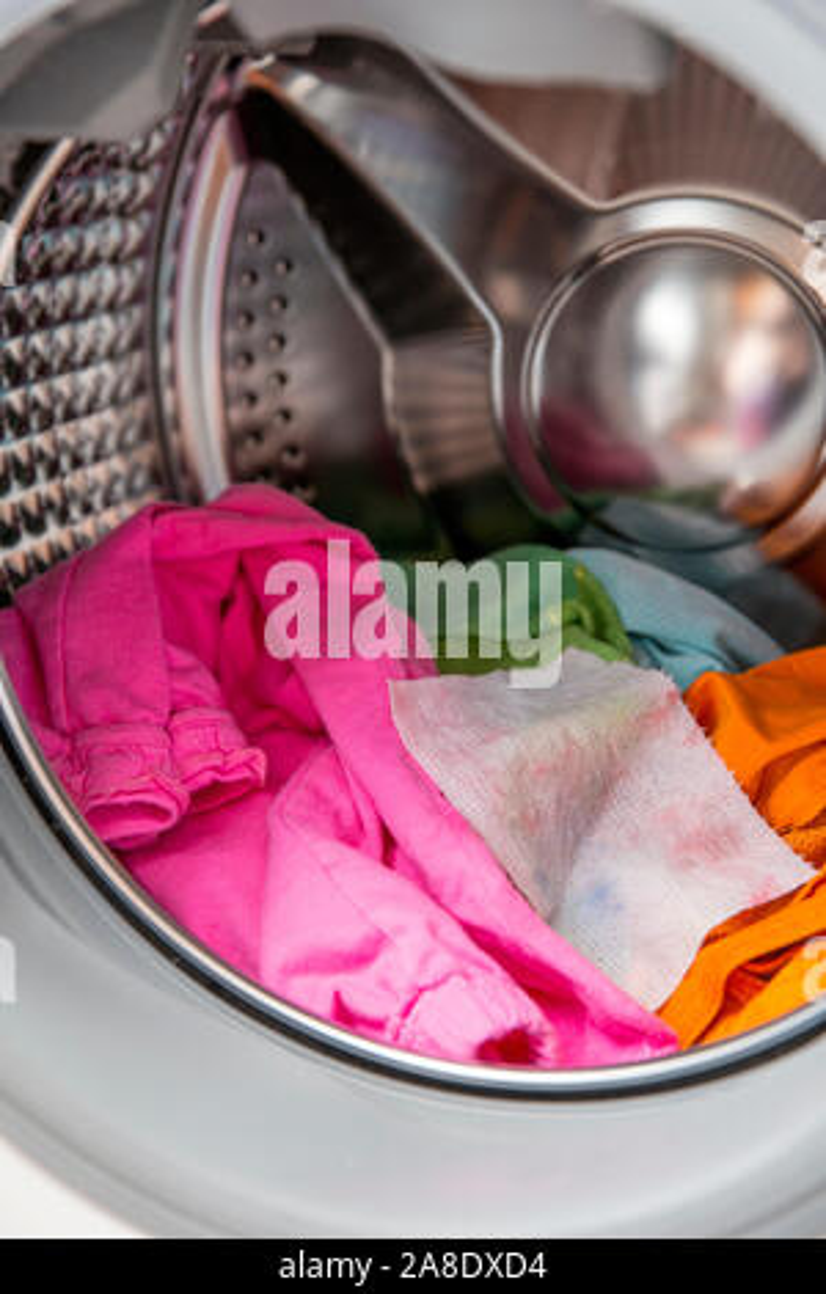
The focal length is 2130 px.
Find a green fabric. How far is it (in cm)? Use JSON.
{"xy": [576, 618], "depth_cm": 112.8}
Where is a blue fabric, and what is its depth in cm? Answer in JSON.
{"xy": [675, 620], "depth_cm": 112.7}
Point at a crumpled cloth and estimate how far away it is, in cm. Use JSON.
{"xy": [601, 810], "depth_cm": 103.3}
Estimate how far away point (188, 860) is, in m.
0.984
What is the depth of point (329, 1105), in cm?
87.7
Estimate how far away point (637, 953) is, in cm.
97.7
